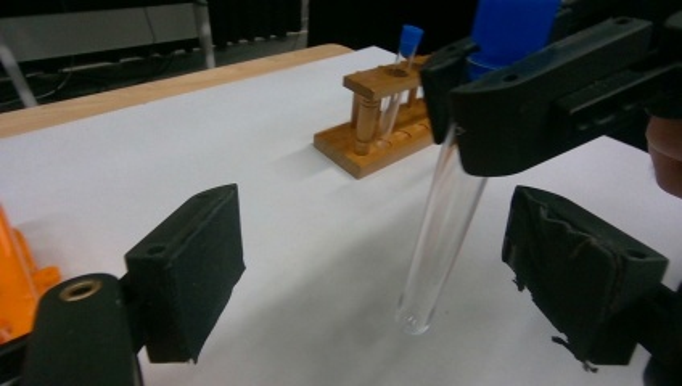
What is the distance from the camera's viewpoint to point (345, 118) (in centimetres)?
40.8

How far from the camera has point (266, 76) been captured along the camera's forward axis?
0.481 m

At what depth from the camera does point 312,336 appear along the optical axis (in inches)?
7.92

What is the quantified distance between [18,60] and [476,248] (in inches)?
68.80

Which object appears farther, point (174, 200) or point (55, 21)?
point (55, 21)

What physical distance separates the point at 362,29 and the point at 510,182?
1122 millimetres

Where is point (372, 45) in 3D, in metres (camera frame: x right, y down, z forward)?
(0.119, -0.540, 1.275)

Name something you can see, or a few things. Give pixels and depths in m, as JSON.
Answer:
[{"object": "tube", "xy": [438, 234], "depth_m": 0.105}]

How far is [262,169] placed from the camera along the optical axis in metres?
0.317

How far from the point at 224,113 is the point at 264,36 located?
2274 millimetres

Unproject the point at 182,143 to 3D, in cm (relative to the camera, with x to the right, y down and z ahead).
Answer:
(-15.2, -4.8, 33.7)

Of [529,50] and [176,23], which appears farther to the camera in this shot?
[176,23]

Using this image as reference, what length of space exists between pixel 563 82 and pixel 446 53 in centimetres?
3.1

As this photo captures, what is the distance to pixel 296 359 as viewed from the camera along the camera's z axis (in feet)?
0.625

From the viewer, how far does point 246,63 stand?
0.557 meters

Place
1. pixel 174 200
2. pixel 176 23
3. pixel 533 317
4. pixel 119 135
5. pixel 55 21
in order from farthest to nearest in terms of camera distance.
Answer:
1. pixel 176 23
2. pixel 55 21
3. pixel 119 135
4. pixel 174 200
5. pixel 533 317

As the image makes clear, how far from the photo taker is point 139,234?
0.246 metres

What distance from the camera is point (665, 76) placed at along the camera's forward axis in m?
0.070
